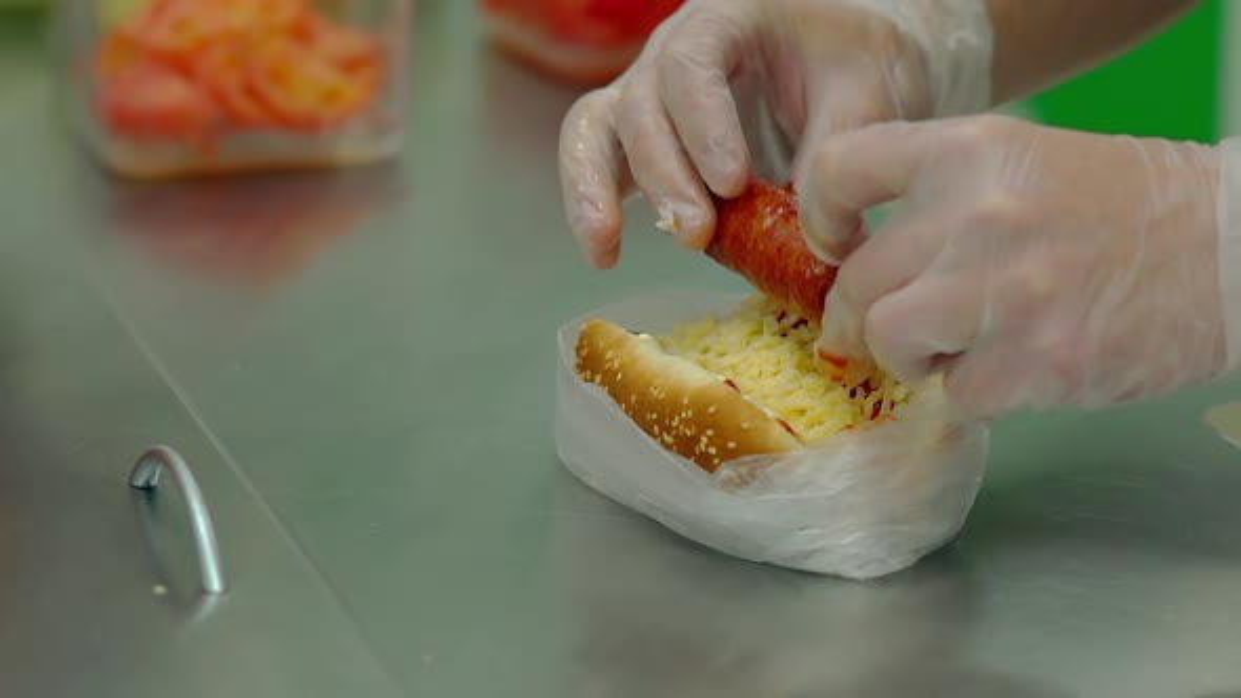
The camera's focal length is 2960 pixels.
(1) Tell me if the plastic wrapper located at (791,490) would slide into a 4.7 cm opening without touching the sides. (yes/no)
Solution: No
(2) is the hot dog bun located at (730,383) thinner than 3 cm across
(yes/no)
Solution: No
(3) Length of the straight line joining the plastic wrapper located at (791,490) and the grated cheese pile located at (781,368)? Measure in centimetres.
Solution: 7
(4) Find the distance between the plastic wrapper located at (791,490) and the camera. Measure in centimetres.
Solution: 119
